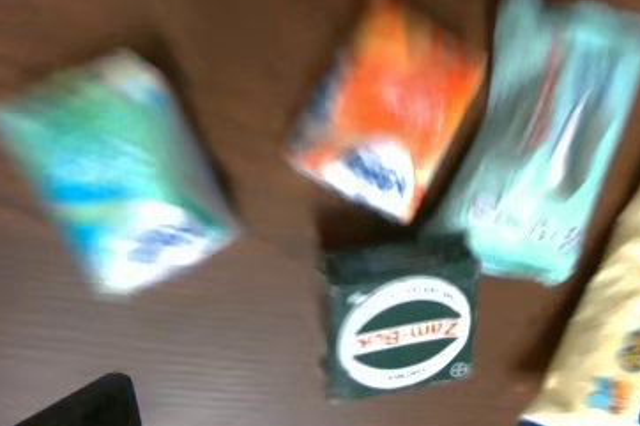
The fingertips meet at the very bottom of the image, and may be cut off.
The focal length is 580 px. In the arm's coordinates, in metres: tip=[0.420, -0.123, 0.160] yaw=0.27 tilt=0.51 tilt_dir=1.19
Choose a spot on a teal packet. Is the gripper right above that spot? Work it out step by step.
Teal packet: at (92, 135)
Where the gripper would land: (264, 266)
Offset right in the picture: about -0.061 m
Offset up in the picture: about 0.051 m
Picture right, in the arm's axes = (cos(yaw), sin(yaw)) = (cos(0.27), sin(0.27)) = (0.964, 0.267)
Picture up, in the arm's axes = (-sin(yaw), cos(yaw)) = (-0.267, 0.964)
Move = offset right * picture right + offset up * picture up = -0.061 * (0.964, 0.267) + 0.051 * (-0.267, 0.964) = (-0.072, 0.033) m
Goal = tip + move = (0.420, -0.123) + (-0.072, 0.033) = (0.348, -0.090) m
Length of the move = sqrt((-0.072)^2 + 0.033^2) = 0.079 m
Lined up (within 0.02 m)? 0.079 >= 0.02, so no
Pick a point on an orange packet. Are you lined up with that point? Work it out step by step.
Orange packet: at (379, 122)
Where the gripper would land: (264, 266)
Offset right in the picture: about 0.039 m
Offset up in the picture: about 0.059 m
Picture right, in the arm's axes = (cos(yaw), sin(yaw)) = (cos(0.27), sin(0.27)) = (0.964, 0.267)
Picture up, in the arm's axes = (-sin(yaw), cos(yaw)) = (-0.267, 0.964)
Move = offset right * picture right + offset up * picture up = 0.039 * (0.964, 0.267) + 0.059 * (-0.267, 0.964) = (0.022, 0.067) m
Goal = tip + move = (0.420, -0.123) + (0.022, 0.067) = (0.442, -0.056) m
Length of the move = sqrt(0.022^2 + 0.067^2) = 0.071 m
Lined up (within 0.02 m)? 0.071 >= 0.02, so no
